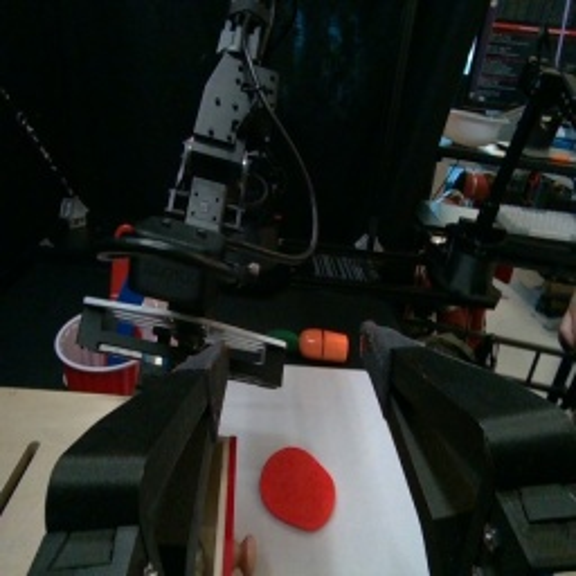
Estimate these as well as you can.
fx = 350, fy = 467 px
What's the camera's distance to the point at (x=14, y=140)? Somewhere near 663 mm.
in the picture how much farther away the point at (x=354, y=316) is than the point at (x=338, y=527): By about 295 mm.
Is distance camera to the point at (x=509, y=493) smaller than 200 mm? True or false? True.
